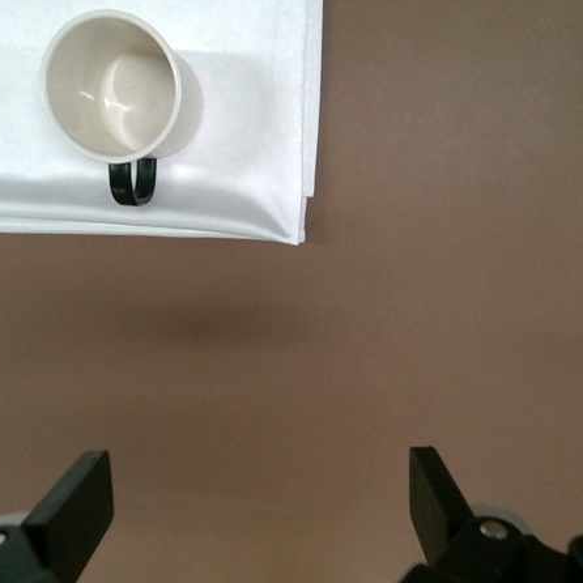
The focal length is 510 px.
Q1. As the wrist camera sees it, which direction, left or right, takes the gripper away from contact with the black handle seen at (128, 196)?
A1. right

Q2. Ranking the objects by how close they appear to the image's bottom edge, closest first, does the black handle rank above the cup?
A2. yes

